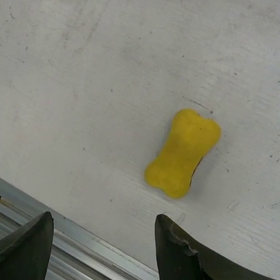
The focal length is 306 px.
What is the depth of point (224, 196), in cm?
26.7
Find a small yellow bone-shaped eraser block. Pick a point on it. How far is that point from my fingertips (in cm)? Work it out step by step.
Where the fingertips would meet: pixel (103, 219), depth ≈ 14.9 cm
Small yellow bone-shaped eraser block: pixel (182, 152), depth ≈ 25.4 cm
Forward = object depth - fingertip depth = 25.4 - 14.9 = 10.5 cm
Right of the fingertips ≈ 6.1 cm
Down from the fingertips ≈ -4.4 cm
Distance = √(forward² + right² + down²) = √(10.5² + 6.1² + (-4.4)²) = 12.9 cm
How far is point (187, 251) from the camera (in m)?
0.095
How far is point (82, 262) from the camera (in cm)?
32.4
